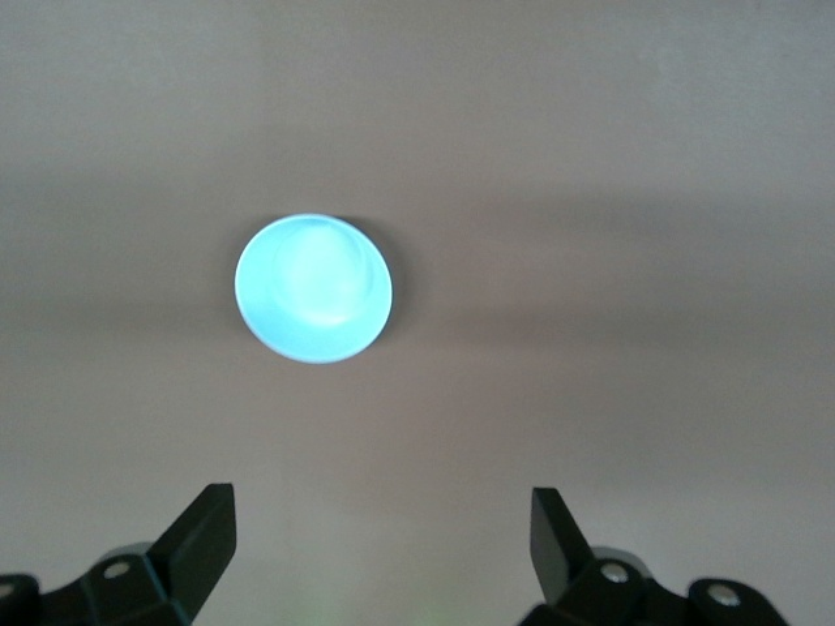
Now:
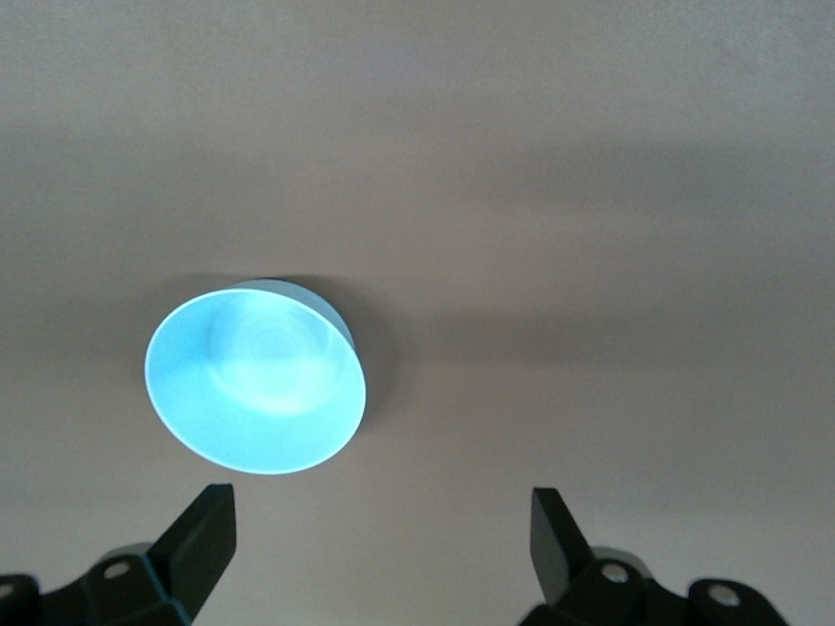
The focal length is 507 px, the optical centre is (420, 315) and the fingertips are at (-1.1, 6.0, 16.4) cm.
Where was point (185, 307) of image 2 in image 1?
[269, 228]
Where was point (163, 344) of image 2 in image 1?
[251, 255]
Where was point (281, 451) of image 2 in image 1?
[320, 349]
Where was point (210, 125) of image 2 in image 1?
[288, 105]
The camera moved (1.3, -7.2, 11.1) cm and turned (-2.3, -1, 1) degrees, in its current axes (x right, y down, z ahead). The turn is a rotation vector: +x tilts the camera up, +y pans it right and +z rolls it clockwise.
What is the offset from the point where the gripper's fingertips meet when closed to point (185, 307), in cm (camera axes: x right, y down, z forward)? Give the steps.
Match in image 1: (269, 228)
Lens distortion: small
Corrected for the turn = (269, 228) rotated by (2.3, 1, -1) degrees = (276, 210)
Disparity in y = 210 - 307 = -97 px
Pixels from centre = 210 - 315 = -105 px
Depth = (focal length · move down - pixels from centre · move ahead) / disparity = (507 · (-7.2) - (-105) · 11.1) / (-97) = (-3650.4 - (-1165.5)) / (-97) = -2484.9 / (-97) = 25.6 cm
Right of the camera = (x - centre x) · depth / focal length = (185 - 420) · 25.6 / 507 = -11.9 cm
Down from the camera = (y - centre y) · depth / focal length = (307 - 315) · 25.6 / 507 = -0.4 cm
From the fingertips = (right, down, depth) - fingertips = (-11.9, -0.4, 25.6) - (-1.1, 6.0, 16.4) = (-10.8, -6.4, 9.2) cm
Between the fingers? no
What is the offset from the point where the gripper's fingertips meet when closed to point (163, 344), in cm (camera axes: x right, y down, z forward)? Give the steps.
Match in image 1: (251, 255)
Lens distortion: small
Corrected for the turn = (251, 255) rotated by (2.3, 1, -1) degrees = (259, 238)
Disparity in y = 238 - 344 = -106 px
Pixels from centre = 238 - 315 = -77 px
Depth = (focal length · move down - pixels from centre · move ahead) / disparity = (507 · (-7.2) - (-77) · 11.1) / (-106) = (-3650.4 - (-854.7)) / (-106) = -2795.7 / (-106) = 26.4 cm
Right of the camera = (x - centre x) · depth / focal length = (163 - 420) · 26.4 / 507 = -13.4 cm
Down from the camera = (y - centre y) · depth / focal length = (344 - 315) · 26.4 / 507 = 1.5 cm
From the fingertips = (right, down, depth) - fingertips = (-13.4, 1.5, 26.4) - (-1.1, 6.0, 16.4) = (-12.3, -4.5, 10.0) cm
Between the fingers? no
